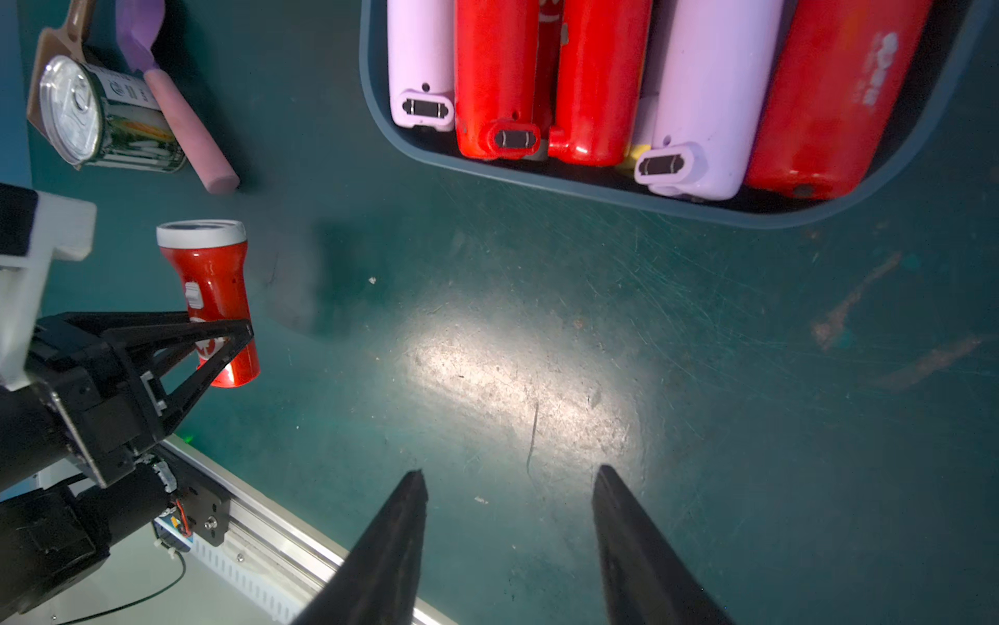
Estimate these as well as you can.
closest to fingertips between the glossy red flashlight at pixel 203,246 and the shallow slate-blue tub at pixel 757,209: the shallow slate-blue tub
